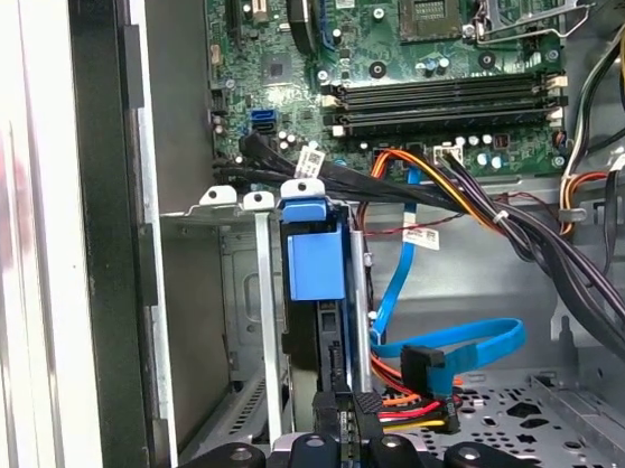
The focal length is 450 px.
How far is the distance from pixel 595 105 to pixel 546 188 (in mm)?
66

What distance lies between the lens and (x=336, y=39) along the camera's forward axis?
12.32 inches

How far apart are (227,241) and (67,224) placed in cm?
13.4

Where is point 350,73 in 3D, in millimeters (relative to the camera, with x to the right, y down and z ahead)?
(27, -113, 315)

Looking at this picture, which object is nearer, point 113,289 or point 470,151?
point 113,289

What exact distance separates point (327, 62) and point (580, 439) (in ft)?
0.916

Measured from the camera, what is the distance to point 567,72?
0.310 metres

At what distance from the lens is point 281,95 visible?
0.319 meters

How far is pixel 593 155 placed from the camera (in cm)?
30.6

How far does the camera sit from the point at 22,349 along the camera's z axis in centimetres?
35.8

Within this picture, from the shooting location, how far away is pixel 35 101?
0.357 m

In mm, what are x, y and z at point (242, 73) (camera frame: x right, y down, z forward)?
(-50, -115, 321)

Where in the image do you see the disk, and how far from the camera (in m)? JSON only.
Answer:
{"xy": [313, 261], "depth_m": 0.176}

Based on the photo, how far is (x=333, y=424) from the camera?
0.429 feet

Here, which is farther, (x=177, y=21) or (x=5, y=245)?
(x=5, y=245)

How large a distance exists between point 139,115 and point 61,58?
24.6 cm

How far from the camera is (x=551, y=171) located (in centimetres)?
30.3

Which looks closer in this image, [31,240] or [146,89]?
[146,89]
